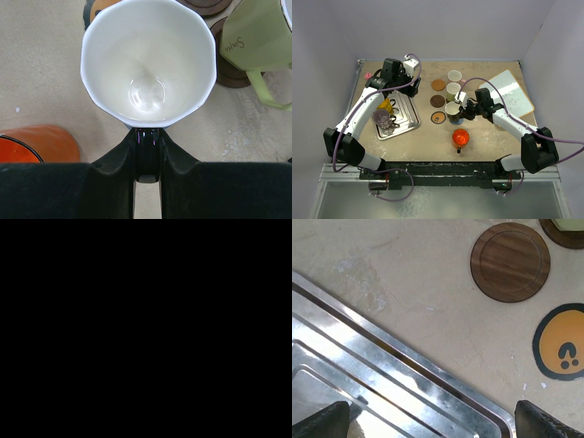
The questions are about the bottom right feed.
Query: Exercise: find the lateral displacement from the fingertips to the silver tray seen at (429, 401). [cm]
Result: 1.3 centimetres left.
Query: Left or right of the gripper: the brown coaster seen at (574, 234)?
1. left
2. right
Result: 2. right
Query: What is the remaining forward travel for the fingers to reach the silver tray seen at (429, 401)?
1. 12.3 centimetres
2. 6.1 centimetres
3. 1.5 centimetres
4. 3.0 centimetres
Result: 1. 12.3 centimetres
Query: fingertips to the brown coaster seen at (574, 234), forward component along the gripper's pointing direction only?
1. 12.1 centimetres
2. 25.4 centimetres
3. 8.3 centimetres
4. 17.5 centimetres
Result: 2. 25.4 centimetres
